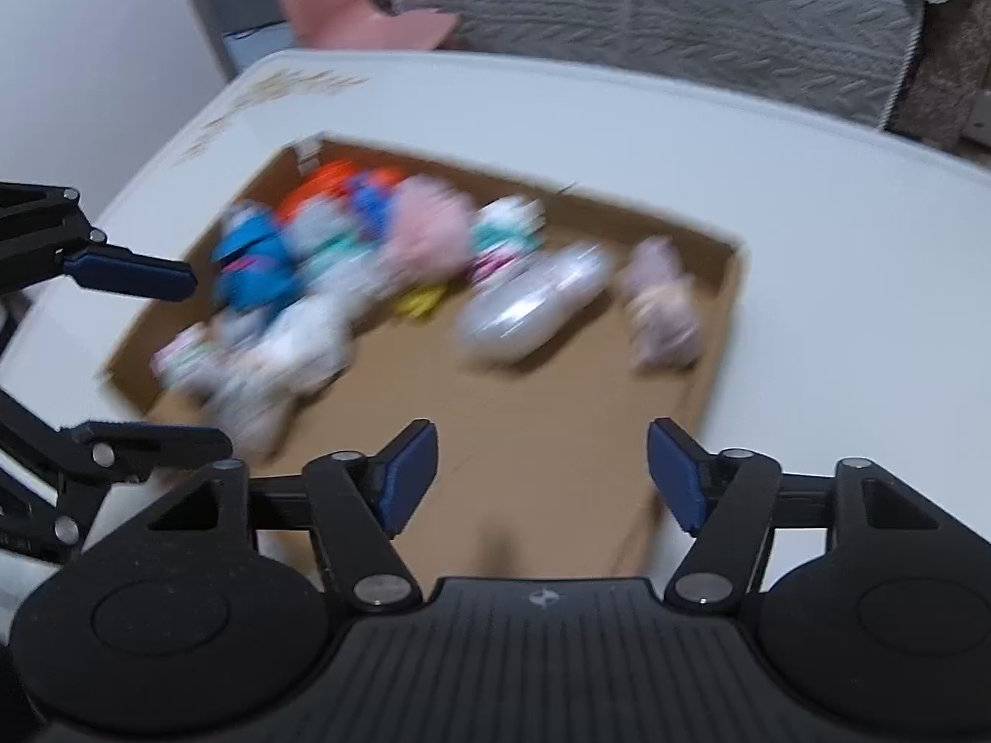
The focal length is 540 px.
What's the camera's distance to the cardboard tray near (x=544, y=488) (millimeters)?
222 mm
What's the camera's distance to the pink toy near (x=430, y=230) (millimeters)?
250 mm
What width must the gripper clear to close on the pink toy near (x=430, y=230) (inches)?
1.6 in
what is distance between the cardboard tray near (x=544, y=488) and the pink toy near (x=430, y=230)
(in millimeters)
132 mm
